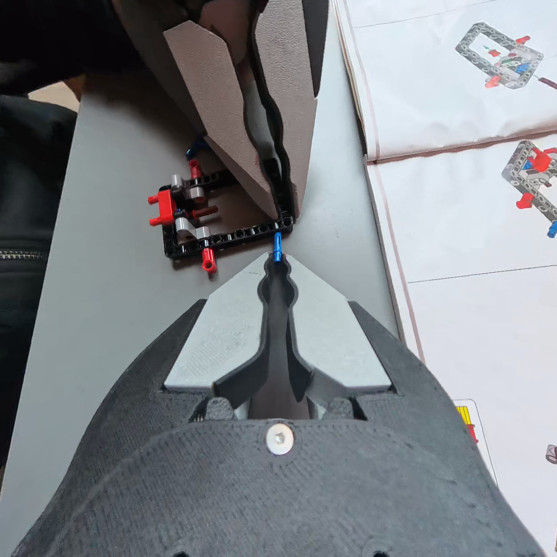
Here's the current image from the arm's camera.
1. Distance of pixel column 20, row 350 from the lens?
6.8in
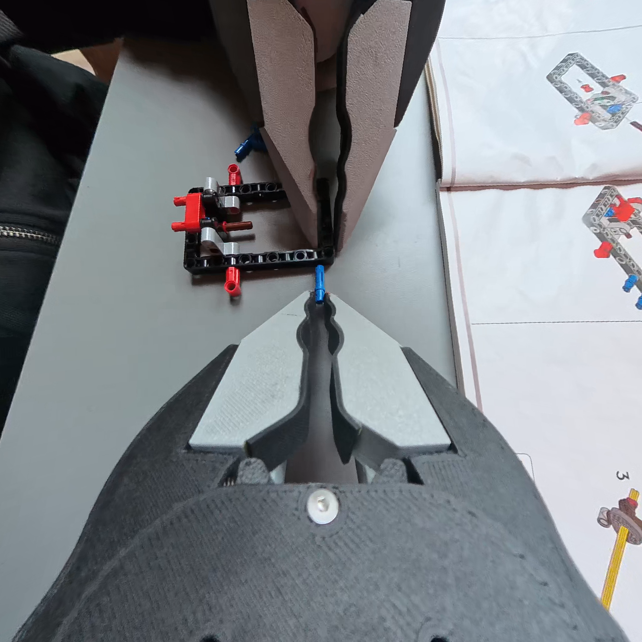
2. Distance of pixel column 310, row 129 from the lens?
7.4in
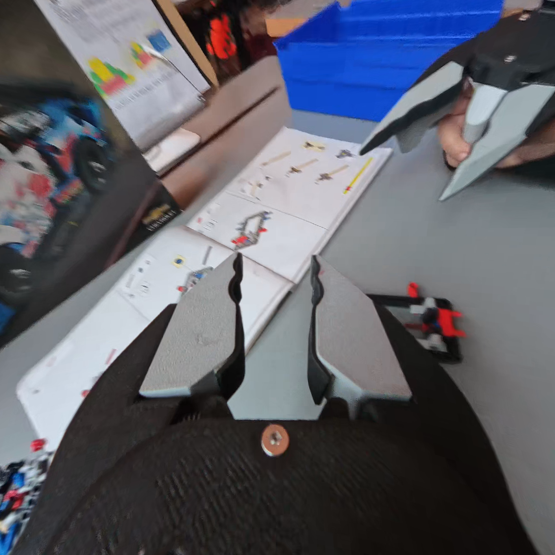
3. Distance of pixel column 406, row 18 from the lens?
16.4in
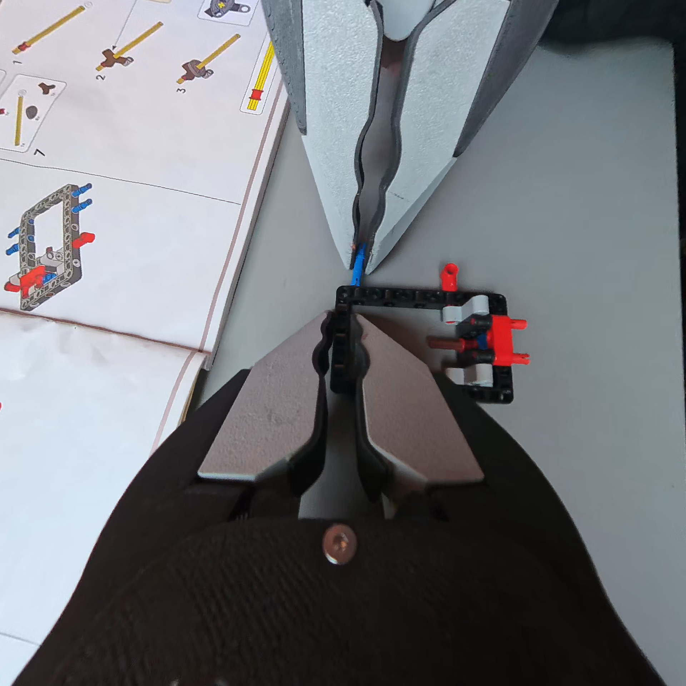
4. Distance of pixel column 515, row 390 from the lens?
5.9in
